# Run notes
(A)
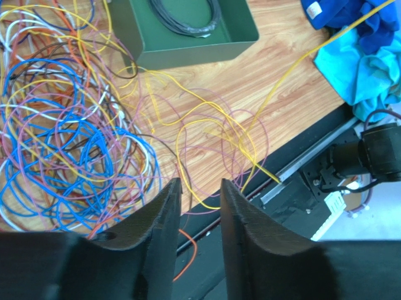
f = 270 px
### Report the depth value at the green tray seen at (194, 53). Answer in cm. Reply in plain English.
The depth is 36.1 centimetres.

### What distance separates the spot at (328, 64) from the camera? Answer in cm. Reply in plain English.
Somewhere near 57.7 centimetres.

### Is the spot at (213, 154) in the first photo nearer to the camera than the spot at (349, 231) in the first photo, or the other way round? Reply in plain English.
The spot at (213, 154) in the first photo, by the look of it.

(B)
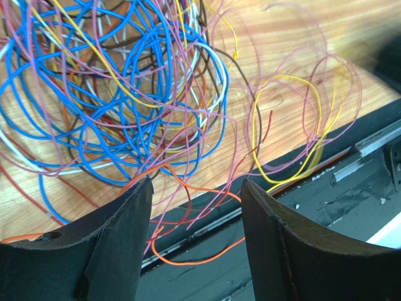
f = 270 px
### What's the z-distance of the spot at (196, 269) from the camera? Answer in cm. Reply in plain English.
It's 23.9 centimetres away.

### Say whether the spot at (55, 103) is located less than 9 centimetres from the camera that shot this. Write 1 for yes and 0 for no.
0

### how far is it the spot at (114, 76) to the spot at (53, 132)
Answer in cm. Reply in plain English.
About 6.2 centimetres.

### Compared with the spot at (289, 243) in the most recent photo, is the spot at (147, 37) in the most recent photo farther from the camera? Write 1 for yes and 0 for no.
1

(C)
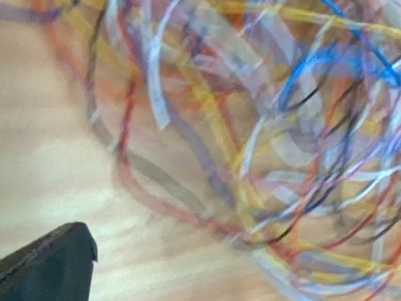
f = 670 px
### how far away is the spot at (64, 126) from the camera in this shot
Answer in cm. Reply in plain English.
Somewhere near 25.7 centimetres.

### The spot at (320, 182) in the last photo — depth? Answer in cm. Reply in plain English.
It's about 30.4 centimetres away.

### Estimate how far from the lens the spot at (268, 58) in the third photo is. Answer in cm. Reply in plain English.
27.9 centimetres, roughly.

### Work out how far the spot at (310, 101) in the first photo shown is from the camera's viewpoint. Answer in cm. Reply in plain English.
52.9 centimetres from the camera.

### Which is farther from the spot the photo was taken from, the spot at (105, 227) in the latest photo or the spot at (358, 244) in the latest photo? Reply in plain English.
That would be the spot at (358, 244) in the latest photo.

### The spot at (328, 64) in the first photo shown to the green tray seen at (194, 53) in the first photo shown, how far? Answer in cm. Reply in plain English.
It comes to 36.0 centimetres.

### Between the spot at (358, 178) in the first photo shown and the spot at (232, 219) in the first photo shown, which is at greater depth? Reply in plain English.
That would be the spot at (358, 178) in the first photo shown.

